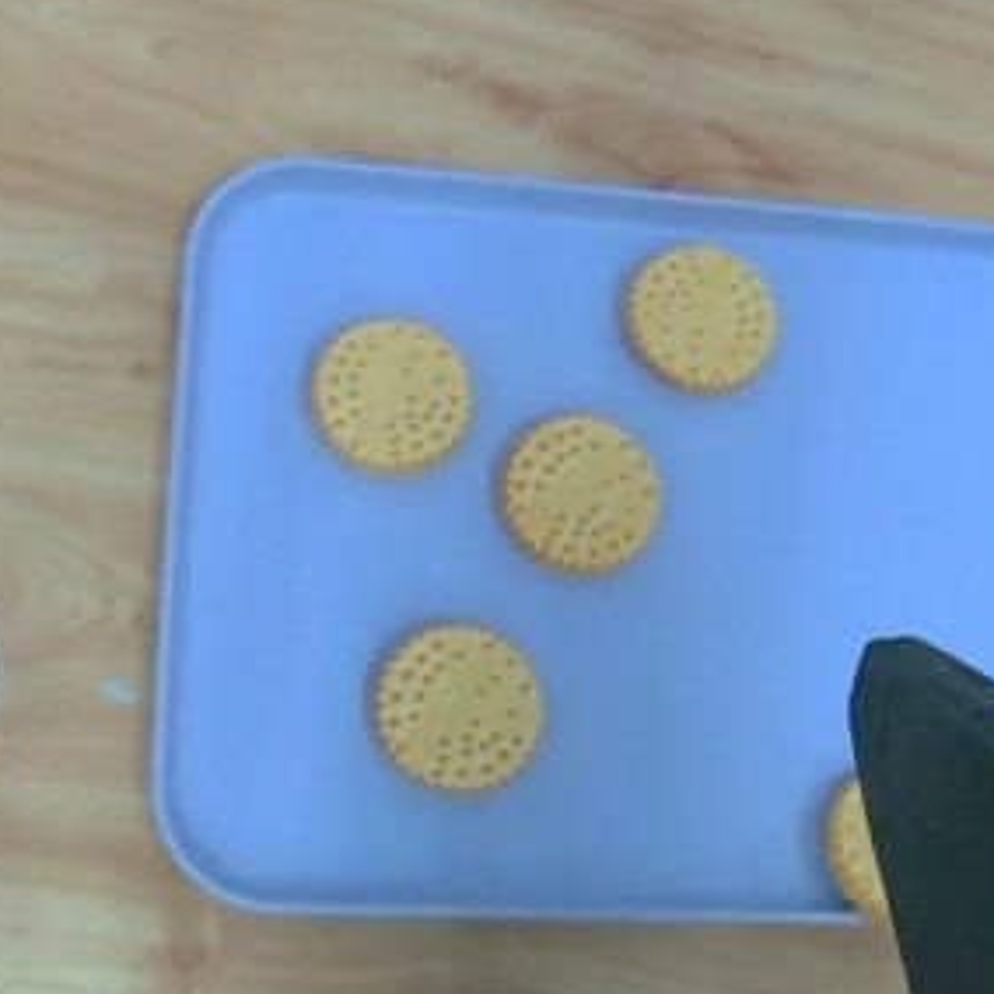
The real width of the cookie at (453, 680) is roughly 47 mm.
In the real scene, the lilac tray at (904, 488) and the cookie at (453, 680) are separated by 161 mm, point to point.
